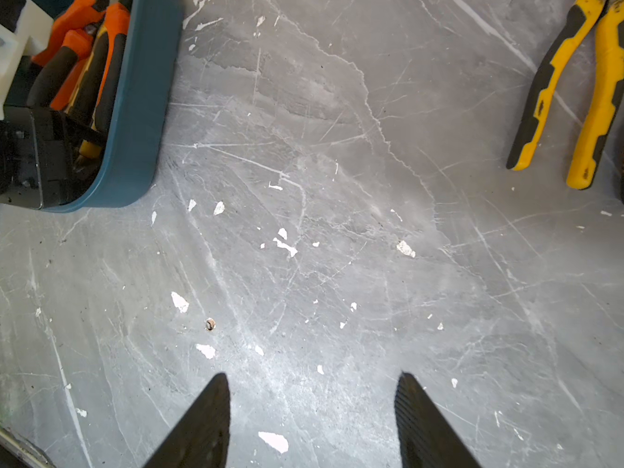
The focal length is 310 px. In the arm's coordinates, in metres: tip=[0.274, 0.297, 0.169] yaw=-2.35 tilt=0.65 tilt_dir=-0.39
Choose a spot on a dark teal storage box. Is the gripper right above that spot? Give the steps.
Dark teal storage box: at (144, 100)
Spot straight below the gripper: (362, 308)
Error right in the image ≈ -0.176 m
Error up in the image ≈ 0.159 m
Image right, in the arm's axes = (cos(yaw), sin(yaw)) = (cos(-2.35), sin(-2.35)) = (-0.703, -0.711)
Image up, in the arm's axes = (-sin(yaw), cos(yaw)) = (0.711, -0.703)
Move = error right · image right + error up · image up = -0.176 · (-0.703, -0.711) + 0.159 · (0.711, -0.703) = (0.237, 0.013) m
Goal = tip + move = (0.274, 0.297) + (0.237, 0.013) = (0.511, 0.310) m
Length of the move = √(0.237² + 0.013²) = 0.237 m
Lined up (within 0.02 m)? 0.237 ≥ 0.02, so no
